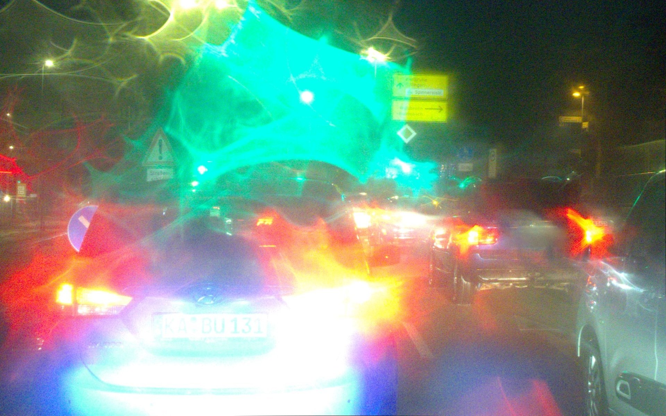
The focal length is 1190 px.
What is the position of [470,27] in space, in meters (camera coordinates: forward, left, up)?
(47.90, -5.65, 7.06)

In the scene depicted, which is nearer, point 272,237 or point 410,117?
point 272,237

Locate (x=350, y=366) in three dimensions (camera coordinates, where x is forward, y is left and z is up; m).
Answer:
(5.27, -0.09, -0.72)

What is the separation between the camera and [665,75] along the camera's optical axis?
36497mm

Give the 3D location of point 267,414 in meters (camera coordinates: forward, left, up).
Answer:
(5.20, 0.27, -0.91)

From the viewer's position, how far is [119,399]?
5.25 meters

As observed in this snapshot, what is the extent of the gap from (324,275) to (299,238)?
213 millimetres

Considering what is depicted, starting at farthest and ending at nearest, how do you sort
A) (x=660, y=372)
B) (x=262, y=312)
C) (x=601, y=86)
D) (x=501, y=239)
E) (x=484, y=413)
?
(x=601, y=86) > (x=501, y=239) > (x=484, y=413) > (x=660, y=372) > (x=262, y=312)

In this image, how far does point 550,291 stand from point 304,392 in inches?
403

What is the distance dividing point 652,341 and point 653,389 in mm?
248

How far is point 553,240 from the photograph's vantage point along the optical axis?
15.2 meters

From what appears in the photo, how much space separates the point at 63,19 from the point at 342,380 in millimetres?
9518

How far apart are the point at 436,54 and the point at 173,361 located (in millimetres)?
43749

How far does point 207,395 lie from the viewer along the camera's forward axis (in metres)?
5.25

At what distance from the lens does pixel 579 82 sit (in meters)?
46.6

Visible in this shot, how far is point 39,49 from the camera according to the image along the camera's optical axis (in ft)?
44.8

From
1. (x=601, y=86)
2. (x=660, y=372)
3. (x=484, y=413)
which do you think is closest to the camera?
(x=660, y=372)

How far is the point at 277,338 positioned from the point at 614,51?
141 feet

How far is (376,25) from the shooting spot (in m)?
48.0

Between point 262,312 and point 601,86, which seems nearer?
point 262,312

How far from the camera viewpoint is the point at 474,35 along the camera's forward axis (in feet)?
157

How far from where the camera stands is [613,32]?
46.6m

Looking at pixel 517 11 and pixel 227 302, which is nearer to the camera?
pixel 227 302
